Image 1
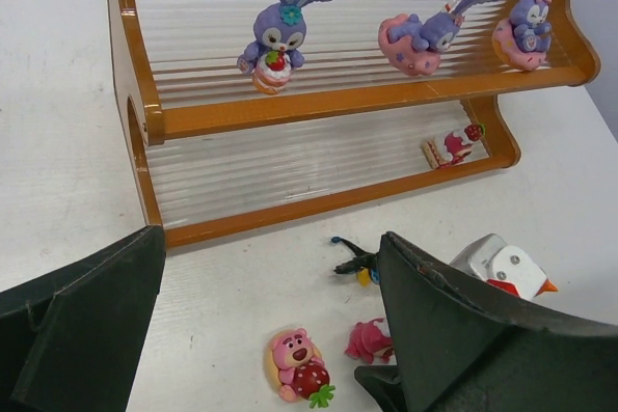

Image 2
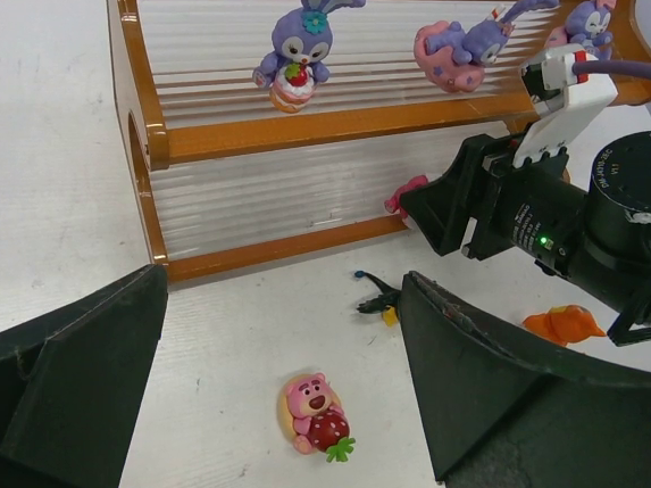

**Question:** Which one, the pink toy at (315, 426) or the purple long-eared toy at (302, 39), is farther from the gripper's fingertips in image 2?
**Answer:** pink toy

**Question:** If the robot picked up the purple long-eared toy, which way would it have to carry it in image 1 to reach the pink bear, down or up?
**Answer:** down

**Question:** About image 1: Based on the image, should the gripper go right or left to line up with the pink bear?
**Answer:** right

